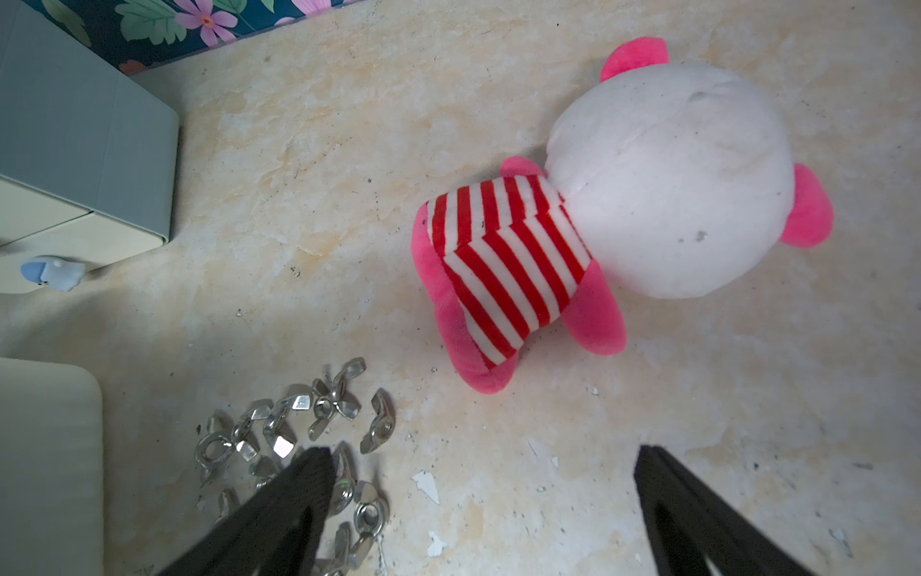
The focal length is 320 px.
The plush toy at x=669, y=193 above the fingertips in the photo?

Yes.

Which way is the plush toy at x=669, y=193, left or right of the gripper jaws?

To reach the plush toy at x=669, y=193, the hand has to go right.

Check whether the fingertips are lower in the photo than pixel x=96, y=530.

No.

